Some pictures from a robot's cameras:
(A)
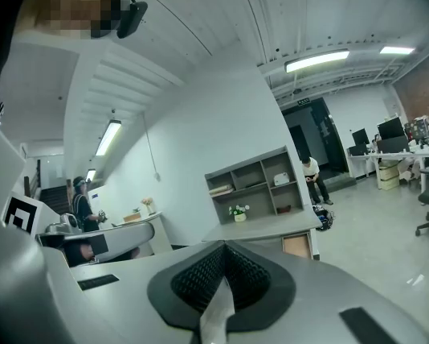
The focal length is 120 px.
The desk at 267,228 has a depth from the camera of 0.83 metres.
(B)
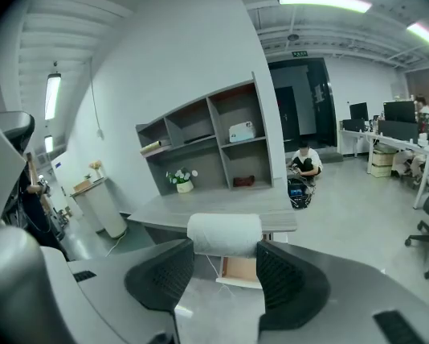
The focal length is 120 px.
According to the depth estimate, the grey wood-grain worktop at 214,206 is 0.60 metres from the camera.
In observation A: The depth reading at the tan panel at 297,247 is 0.63 metres.
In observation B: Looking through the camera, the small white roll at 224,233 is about 0.09 metres away.
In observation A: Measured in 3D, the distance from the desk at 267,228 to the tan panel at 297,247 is 0.27 metres.
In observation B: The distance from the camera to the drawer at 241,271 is 0.40 metres.
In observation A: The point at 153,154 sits 1.92 metres from the camera.
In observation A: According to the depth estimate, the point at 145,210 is 1.98 metres from the camera.
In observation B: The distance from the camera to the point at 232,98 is 0.65 metres.
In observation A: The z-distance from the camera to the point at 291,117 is 3.63 metres.
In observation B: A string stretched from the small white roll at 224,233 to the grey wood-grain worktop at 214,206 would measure 0.52 metres.
